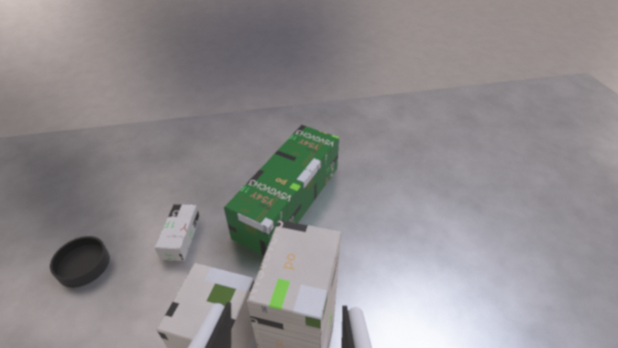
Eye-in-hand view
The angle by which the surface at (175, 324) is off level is 0 deg.
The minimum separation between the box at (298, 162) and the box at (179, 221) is 4.6 cm.
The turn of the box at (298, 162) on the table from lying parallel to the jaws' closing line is 62 deg.
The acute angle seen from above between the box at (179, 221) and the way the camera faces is 4 deg.
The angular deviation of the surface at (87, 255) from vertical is 90 deg.
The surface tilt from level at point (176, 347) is 90 deg.
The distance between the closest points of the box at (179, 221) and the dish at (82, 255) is 5.6 cm.
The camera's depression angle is 44 deg.
